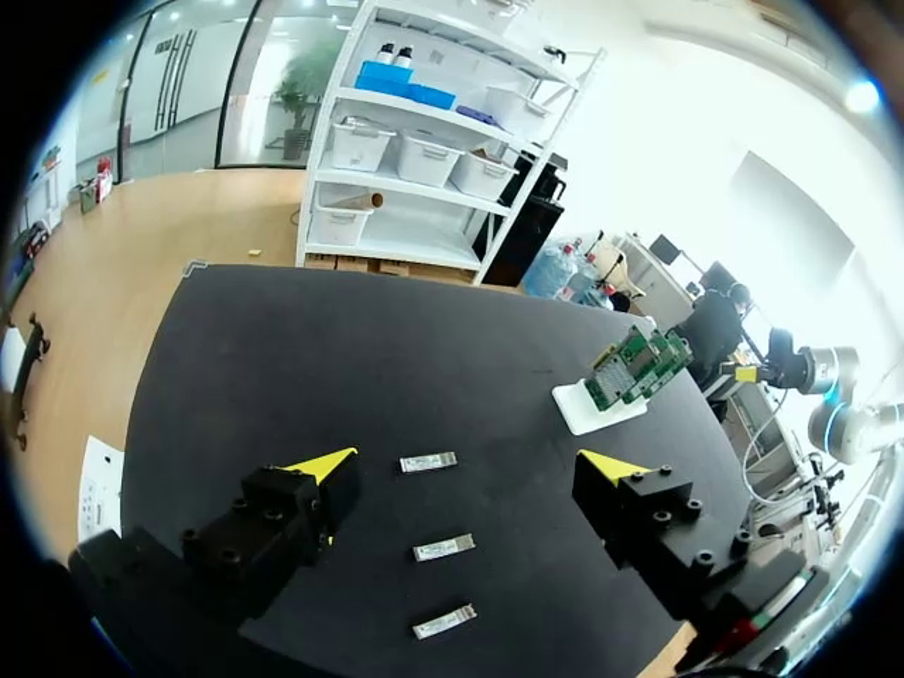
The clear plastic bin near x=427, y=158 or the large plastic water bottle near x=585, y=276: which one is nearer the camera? The clear plastic bin
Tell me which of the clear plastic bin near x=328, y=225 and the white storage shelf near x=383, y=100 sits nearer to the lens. The white storage shelf
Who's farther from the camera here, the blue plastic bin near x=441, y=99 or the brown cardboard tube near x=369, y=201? The brown cardboard tube
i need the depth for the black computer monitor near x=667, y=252 238.6cm
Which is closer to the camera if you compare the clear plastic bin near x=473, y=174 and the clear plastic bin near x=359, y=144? The clear plastic bin near x=359, y=144
